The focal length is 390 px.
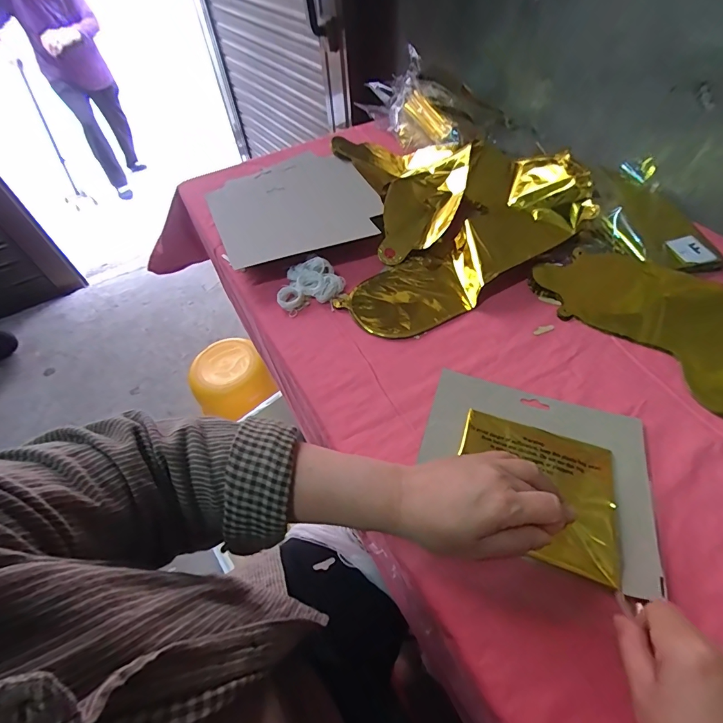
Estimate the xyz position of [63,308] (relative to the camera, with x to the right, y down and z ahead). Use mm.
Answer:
(-1223, -218, 1606)

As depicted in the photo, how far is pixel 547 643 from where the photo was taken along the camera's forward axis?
26.6 cm

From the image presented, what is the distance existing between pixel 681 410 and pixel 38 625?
19.88 inches

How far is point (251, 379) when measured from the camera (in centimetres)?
109.4

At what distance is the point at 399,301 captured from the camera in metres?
0.479

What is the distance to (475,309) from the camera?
0.475m

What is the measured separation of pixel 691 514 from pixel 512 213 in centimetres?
39.5

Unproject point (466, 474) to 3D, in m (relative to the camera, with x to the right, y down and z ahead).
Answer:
(0.078, 0.084, 0.291)

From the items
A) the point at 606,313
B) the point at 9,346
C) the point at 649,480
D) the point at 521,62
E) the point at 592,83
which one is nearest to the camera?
the point at 649,480

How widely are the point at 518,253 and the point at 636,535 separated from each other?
336 mm

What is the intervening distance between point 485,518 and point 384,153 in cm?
64.2

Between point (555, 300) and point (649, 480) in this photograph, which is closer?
point (649, 480)

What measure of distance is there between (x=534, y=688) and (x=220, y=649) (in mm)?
201

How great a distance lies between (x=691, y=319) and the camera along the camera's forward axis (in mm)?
445

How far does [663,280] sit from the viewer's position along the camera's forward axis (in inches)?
18.89

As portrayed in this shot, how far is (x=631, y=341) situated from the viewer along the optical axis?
44.2cm

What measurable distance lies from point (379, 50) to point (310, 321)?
2.454 feet

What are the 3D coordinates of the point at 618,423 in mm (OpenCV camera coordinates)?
(249, 60, 380)

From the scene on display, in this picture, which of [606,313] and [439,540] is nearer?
[439,540]

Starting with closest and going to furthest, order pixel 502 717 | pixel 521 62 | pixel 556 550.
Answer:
pixel 502 717
pixel 556 550
pixel 521 62

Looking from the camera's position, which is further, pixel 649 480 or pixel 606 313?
pixel 606 313

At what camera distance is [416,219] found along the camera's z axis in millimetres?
537

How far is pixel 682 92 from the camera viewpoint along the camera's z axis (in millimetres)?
501
